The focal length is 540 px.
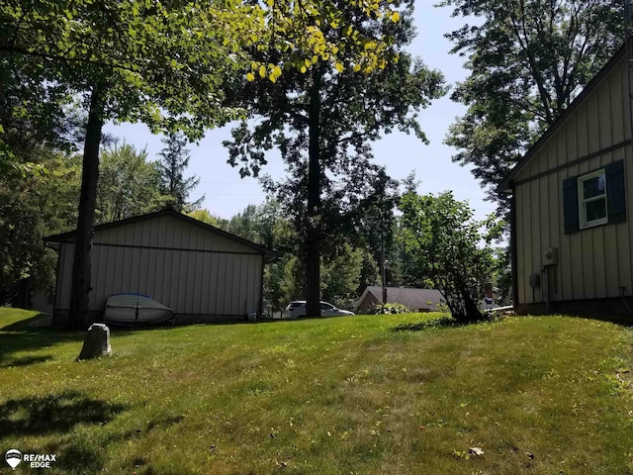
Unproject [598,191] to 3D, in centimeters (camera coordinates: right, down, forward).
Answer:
(558, -91, 1076)

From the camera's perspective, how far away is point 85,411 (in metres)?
6.27

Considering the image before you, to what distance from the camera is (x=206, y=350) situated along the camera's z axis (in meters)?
9.71

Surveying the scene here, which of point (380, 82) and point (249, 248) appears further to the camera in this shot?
point (380, 82)

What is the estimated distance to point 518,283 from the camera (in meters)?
12.9

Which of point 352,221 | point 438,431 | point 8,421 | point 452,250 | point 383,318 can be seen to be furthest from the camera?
point 352,221

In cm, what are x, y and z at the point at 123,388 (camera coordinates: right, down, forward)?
(-258, 201, 727)

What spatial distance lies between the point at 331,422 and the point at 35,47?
691 cm

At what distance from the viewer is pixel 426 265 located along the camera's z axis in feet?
36.0

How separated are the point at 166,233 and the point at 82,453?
50.9ft

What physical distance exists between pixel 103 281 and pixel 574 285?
1525 centimetres

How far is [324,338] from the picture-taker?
32.5 ft

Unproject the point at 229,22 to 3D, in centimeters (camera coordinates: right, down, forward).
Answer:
(-94, -234, 592)

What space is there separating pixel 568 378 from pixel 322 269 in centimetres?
4538

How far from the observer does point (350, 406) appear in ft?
18.9

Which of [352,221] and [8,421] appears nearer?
[8,421]

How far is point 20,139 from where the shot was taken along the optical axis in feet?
60.8

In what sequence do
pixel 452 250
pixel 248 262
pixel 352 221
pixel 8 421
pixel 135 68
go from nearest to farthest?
1. pixel 8 421
2. pixel 135 68
3. pixel 452 250
4. pixel 248 262
5. pixel 352 221

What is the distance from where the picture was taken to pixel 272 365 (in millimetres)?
7852

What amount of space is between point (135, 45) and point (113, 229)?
12.7 meters

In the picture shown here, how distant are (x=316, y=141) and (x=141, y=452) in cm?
2355

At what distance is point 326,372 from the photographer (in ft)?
23.3

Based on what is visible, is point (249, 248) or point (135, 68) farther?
point (249, 248)
